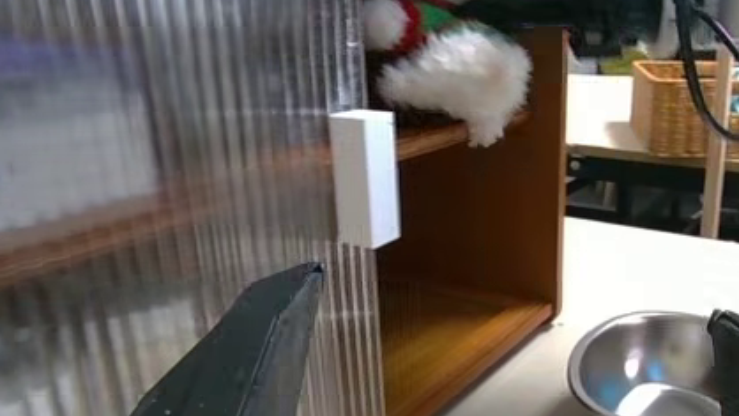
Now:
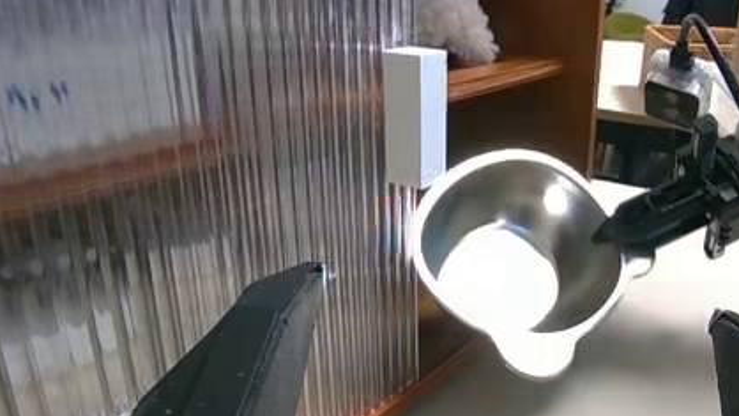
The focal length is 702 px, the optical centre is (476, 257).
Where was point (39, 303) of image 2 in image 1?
out of view
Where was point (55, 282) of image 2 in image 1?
out of view
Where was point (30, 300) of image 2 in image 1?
out of view
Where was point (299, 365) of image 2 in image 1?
on the gripper
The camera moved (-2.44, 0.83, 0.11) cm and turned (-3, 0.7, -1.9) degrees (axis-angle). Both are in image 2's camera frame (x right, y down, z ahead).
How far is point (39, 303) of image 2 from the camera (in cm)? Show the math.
In image 1: out of view, so can't triangulate
Estimated depth ≈ 19.4 cm
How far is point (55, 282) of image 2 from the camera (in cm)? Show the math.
In image 1: out of view, so can't triangulate
Estimated depth ≈ 19.6 cm
